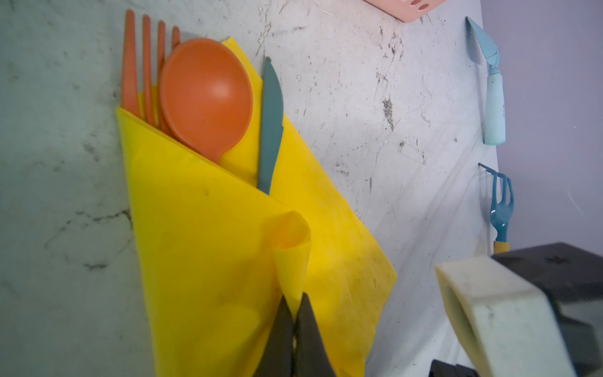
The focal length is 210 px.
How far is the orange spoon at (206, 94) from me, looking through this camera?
I'd estimate 9.7 cm.
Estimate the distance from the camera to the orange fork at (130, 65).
The camera is 8.8 cm from the orange fork at (130, 65).
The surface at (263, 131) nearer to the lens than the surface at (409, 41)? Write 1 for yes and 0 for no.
1
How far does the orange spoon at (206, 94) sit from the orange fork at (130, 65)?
It comes to 3.0 cm.
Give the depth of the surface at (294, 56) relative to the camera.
The depth is 13.8 cm.
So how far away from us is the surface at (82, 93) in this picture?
About 8.0 cm.
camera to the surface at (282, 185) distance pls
Roughly 12.4 cm.
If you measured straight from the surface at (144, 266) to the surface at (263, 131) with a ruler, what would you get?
I'd say 7.9 cm.
